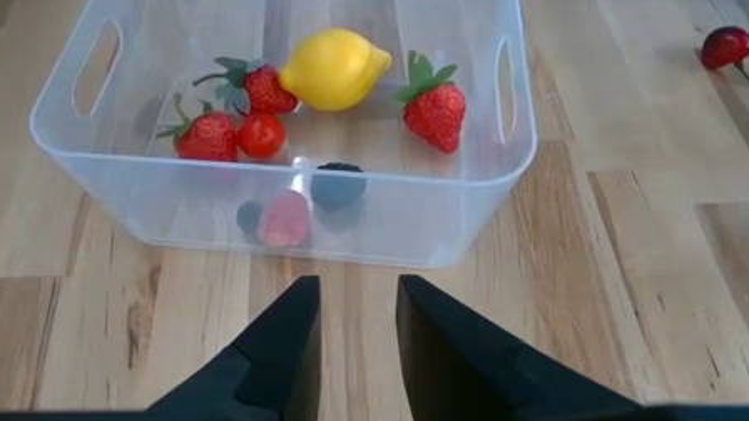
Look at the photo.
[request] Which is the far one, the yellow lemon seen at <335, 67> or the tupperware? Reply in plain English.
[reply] Seen from the camera, of the yellow lemon seen at <335, 67> and the tupperware the further one is the tupperware.
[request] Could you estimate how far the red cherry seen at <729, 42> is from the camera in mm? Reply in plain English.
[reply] The red cherry seen at <729, 42> appears at a camera distance of 314 mm.
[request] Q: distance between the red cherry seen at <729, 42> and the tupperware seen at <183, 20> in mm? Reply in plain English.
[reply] The estimated distance from the tupperware seen at <183, 20> to the red cherry seen at <729, 42> is 325 mm.
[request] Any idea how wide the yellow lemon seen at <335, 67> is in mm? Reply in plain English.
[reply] Side to side, the width of the yellow lemon seen at <335, 67> is about 44 mm.
